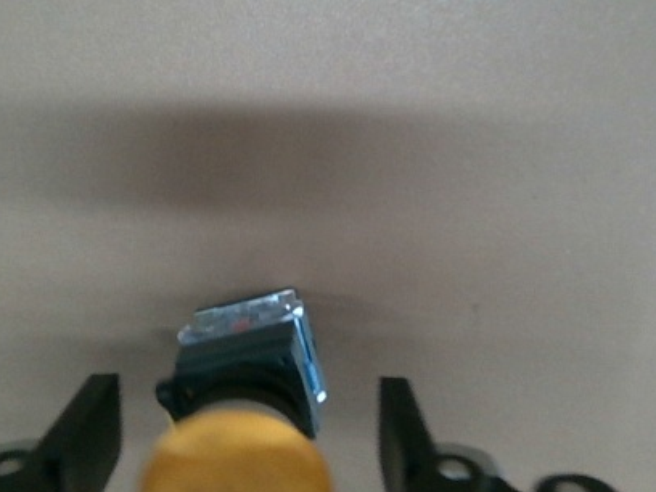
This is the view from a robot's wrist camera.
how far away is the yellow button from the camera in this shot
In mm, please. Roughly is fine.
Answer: 116
